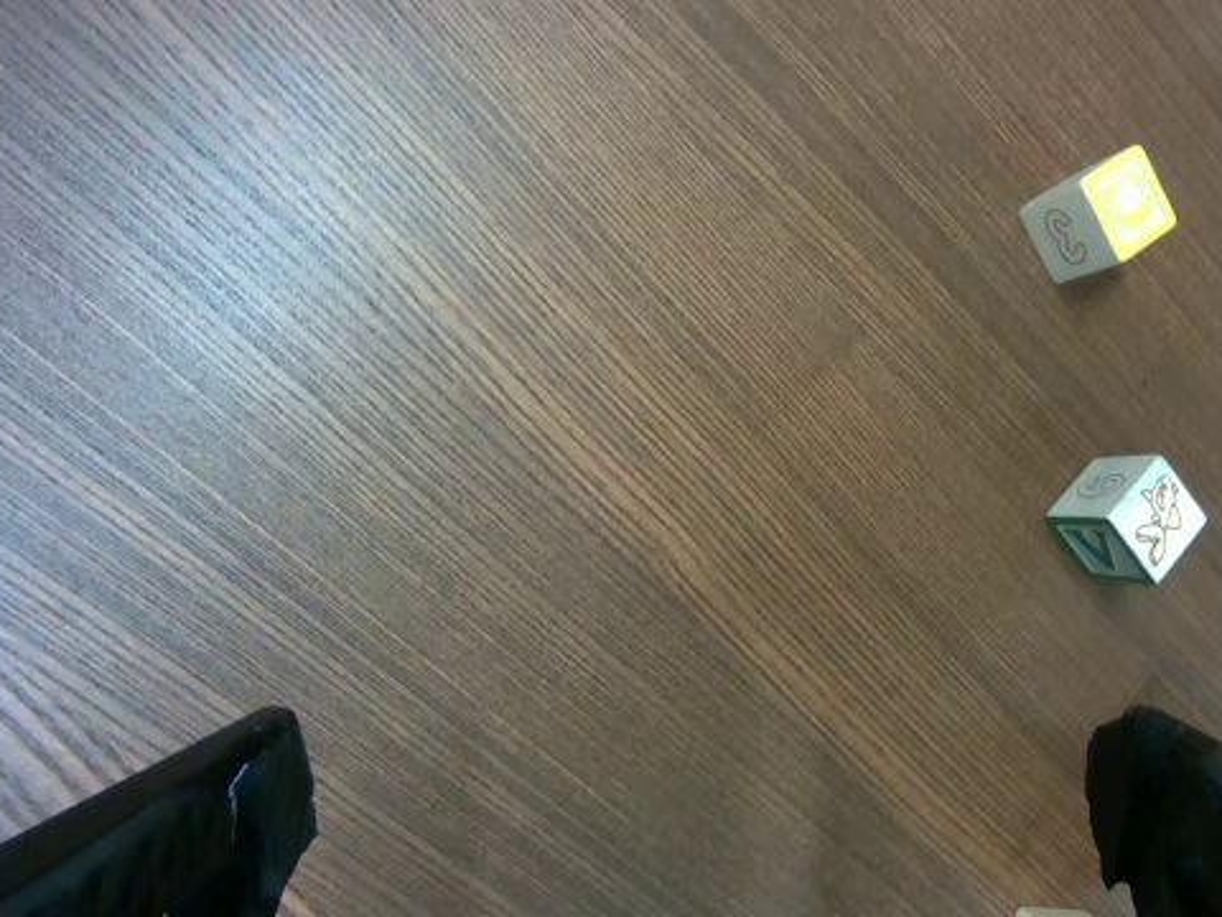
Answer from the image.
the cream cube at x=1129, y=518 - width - 4.0 centimetres
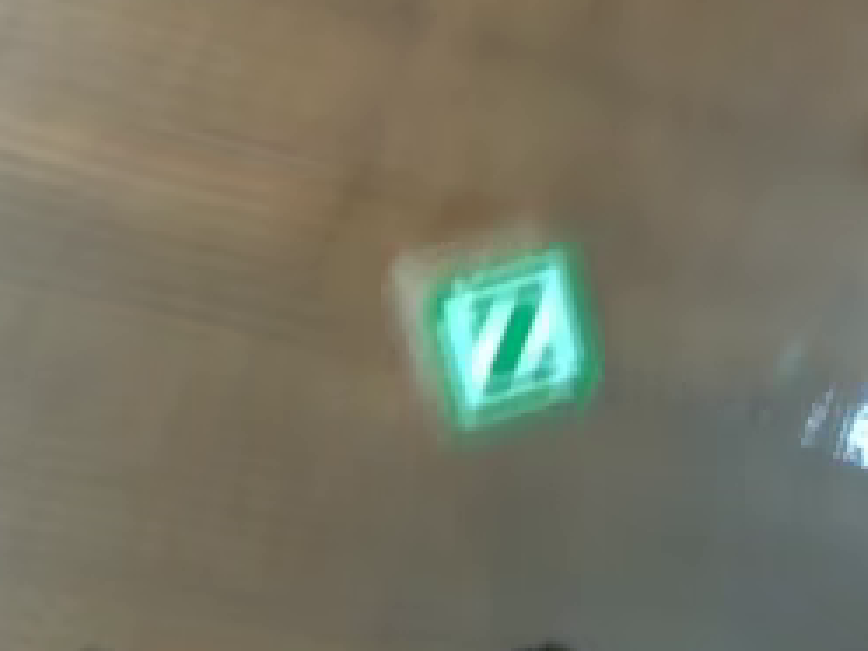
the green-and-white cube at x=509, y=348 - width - 3.3 centimetres
